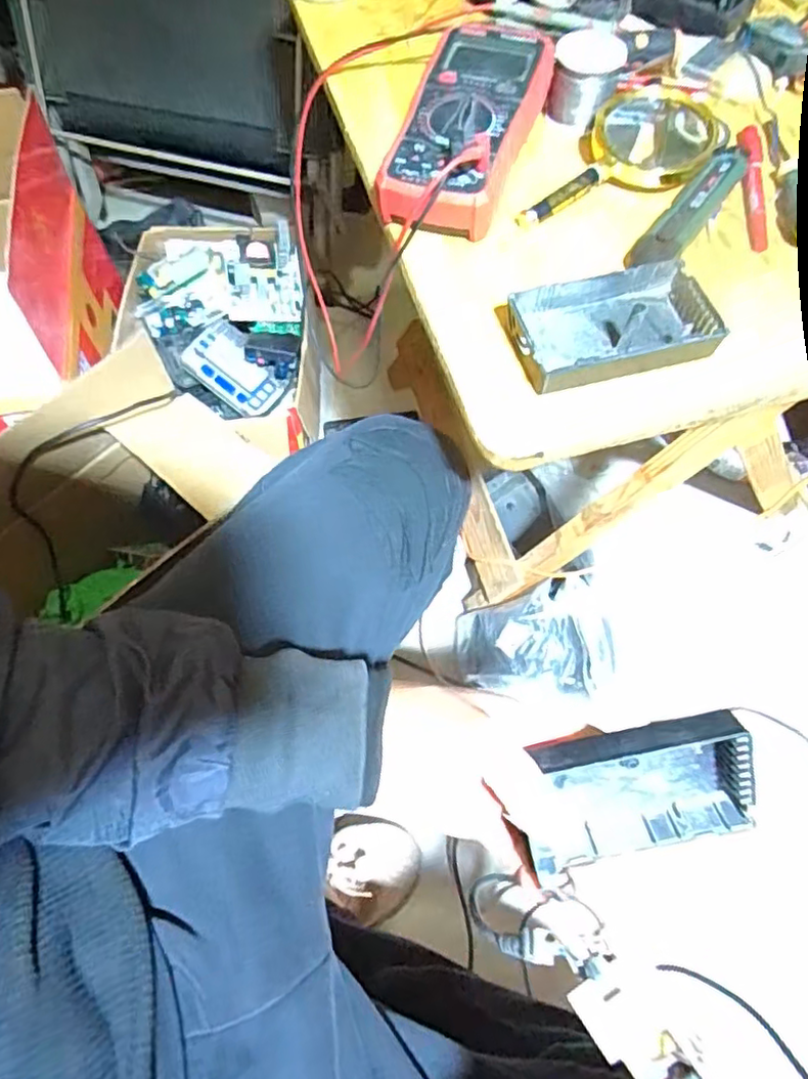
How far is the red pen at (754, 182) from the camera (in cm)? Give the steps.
Edges: (747, 126), (762, 252)
Actual size across the line of sight ≈ 9.6 cm
Apparent size = √((762 − 747)² + (252 − 126)²) = 127 px
Focal length ≈ 640 px
Distance from the camera = focal length × actual size ÷ apparent size = 640 × 9.6 ÷ 127 = 48.4 cm
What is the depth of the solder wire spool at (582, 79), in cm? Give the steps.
Edges: (583, 29), (583, 129)
Actual size across the line of sight ≈ 8.1 cm
Apparent size = 129 − 29 = 100 px
Distance from the camera = focal length × actual size ÷ apparent size = 640 × 8.1 ÷ 100 = 51.8 cm
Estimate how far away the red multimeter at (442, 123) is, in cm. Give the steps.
Edges: (518, 28), (426, 230)
Actual size across the line of sight ≈ 16.8 cm
Apparent size = √((518 − 426)² + (230 − 28)²) = 222 px
Distance from the camera = focal length × actual size ÷ apparent size = 640 × 16.8 ÷ 222 = 48.4 cm
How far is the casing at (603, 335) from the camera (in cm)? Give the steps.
Edges: (513, 346), (712, 304)
Actual size across the line of sight ≈ 13.1 cm
Apparent size = √((712 − 513)² + (346 − 304)²) = 203 px
Distance from the camera = focal length × actual size ÷ apparent size = 640 × 13.1 ÷ 203 = 41.3 cm
